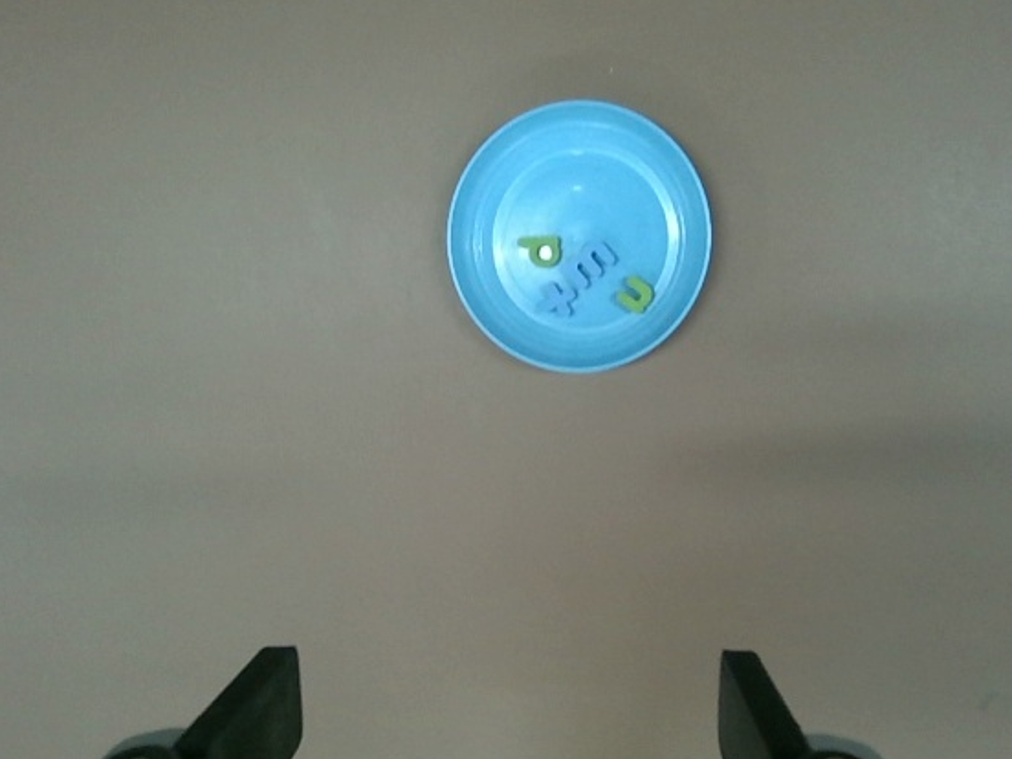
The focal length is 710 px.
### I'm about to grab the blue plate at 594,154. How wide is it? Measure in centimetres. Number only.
20.0

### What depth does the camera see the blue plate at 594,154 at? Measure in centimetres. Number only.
53.5

